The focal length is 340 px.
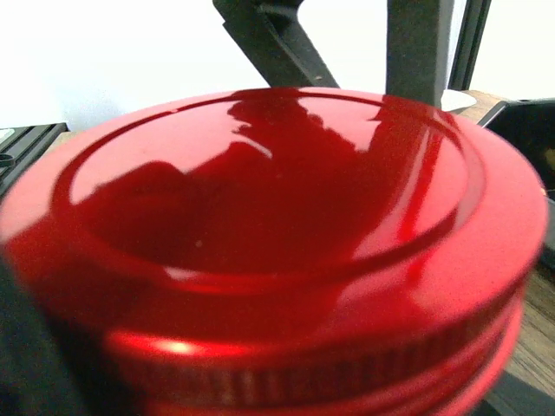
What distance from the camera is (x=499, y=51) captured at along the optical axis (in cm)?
59.6

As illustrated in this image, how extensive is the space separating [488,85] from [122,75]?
64.4cm

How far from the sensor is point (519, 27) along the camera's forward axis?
0.555 metres

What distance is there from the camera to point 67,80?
501 mm

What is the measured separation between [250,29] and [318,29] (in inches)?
21.36

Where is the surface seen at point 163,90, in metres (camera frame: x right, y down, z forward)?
(-0.181, -0.190, 0.544)

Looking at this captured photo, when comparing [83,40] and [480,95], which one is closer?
[83,40]

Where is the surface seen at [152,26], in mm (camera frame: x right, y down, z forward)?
(-184, -270, 498)

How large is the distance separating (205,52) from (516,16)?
0.516 m

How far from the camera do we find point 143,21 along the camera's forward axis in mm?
492

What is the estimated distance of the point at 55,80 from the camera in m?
0.498

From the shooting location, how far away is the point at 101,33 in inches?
19.09

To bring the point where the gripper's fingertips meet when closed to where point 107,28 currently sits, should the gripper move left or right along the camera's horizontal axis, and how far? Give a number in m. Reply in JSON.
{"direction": "left", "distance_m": 0.246}

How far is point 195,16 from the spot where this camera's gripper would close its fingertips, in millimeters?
539

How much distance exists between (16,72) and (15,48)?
0.032 m

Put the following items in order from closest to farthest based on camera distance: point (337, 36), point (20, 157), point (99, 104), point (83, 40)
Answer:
point (20, 157) < point (83, 40) < point (99, 104) < point (337, 36)

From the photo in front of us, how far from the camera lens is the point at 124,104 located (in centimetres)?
53.8

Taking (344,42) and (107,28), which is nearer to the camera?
(107,28)

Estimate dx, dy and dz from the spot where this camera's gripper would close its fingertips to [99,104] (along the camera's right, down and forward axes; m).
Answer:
(-0.280, -0.198, 0.434)

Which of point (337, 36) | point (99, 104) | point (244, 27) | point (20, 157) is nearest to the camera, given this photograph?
point (244, 27)

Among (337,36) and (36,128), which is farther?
(337,36)

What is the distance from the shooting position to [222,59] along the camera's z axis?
546mm

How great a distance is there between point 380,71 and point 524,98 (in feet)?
0.797

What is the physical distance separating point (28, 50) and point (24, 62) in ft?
0.059

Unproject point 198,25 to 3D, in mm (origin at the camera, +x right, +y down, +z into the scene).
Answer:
(-119, -280, 514)

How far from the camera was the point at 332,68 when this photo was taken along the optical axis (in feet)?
1.983
